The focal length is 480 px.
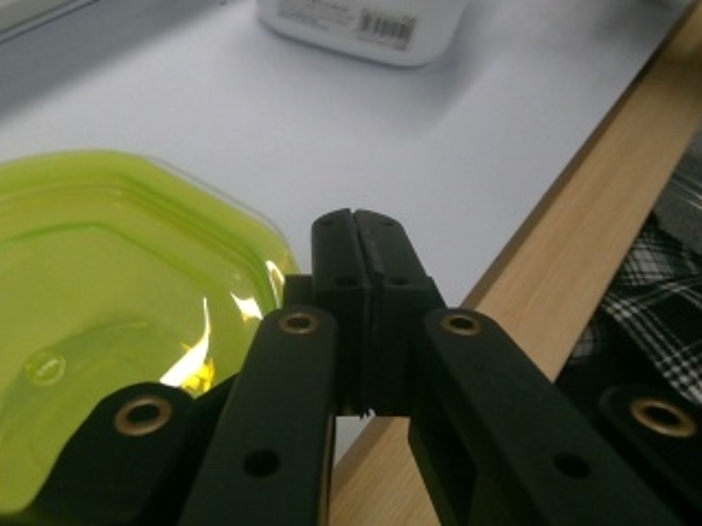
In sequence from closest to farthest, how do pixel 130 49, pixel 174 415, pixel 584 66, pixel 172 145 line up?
pixel 174 415
pixel 172 145
pixel 130 49
pixel 584 66

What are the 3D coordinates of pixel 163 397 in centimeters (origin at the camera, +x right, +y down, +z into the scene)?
(-2.5, 1.8, 6.2)

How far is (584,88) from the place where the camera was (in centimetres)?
27.4

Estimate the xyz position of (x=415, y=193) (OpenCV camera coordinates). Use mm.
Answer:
(28, -30, 211)

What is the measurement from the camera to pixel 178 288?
0.164 meters

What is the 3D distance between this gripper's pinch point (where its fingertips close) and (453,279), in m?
0.086

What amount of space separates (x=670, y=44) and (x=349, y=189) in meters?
0.281

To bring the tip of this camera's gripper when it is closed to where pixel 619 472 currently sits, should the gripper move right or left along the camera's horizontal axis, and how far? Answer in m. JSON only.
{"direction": "right", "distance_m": 0.026}

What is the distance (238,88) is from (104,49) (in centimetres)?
7.0

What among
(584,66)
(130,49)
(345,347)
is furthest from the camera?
(584,66)

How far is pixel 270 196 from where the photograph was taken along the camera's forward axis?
196 millimetres

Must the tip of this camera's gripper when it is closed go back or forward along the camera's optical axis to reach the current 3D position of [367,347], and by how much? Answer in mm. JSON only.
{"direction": "back", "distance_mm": 24}

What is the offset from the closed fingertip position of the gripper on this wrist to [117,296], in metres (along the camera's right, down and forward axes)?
(-0.083, 0.010, 0.046)

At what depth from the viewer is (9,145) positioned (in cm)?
18.7

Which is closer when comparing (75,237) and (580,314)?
(75,237)

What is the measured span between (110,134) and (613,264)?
9.13 inches

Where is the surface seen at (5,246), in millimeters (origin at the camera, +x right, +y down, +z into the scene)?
(-122, -6, 160)

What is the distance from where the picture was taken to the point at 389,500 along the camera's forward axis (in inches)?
5.67

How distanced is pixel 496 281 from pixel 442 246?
2.8cm

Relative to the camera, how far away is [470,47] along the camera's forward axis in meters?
0.278

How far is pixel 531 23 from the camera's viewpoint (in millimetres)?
302

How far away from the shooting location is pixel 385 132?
0.749ft

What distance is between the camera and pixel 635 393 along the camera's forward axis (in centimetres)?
6.4

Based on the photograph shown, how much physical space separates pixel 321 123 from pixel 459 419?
0.184 metres

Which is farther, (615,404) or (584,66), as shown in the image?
(584,66)

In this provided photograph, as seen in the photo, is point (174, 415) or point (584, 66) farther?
point (584, 66)

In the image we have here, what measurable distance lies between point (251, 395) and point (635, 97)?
318 mm
